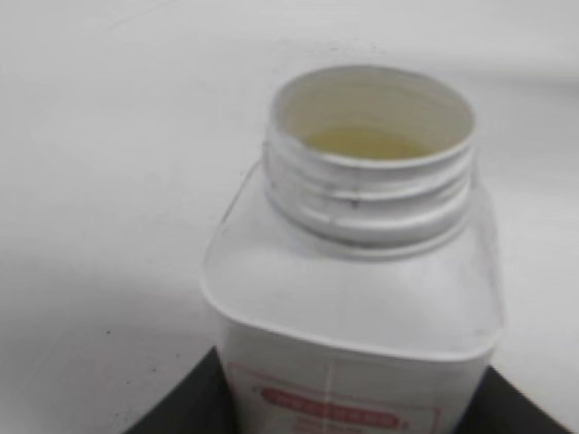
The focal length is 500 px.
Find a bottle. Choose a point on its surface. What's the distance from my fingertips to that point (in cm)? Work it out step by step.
Where the fingertips would meet: at (338, 363), depth: about 12.0 cm
Bottle: at (366, 403), depth: about 8.3 cm
Ahead = object depth - fingertip depth = 8.3 - 12.0 = -3.7 cm
Right of the fingertips: about 0.4 cm
Down from the fingertips: about -0.3 cm
Total distance = sqrt(ahead^2 + right^2 + down^2) = sqrt((-3.7)^2 + 0.4^2 + (-0.3)^2) = 3.7 cm
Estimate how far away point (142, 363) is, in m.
0.17
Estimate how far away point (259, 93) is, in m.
0.32
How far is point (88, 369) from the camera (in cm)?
17.0
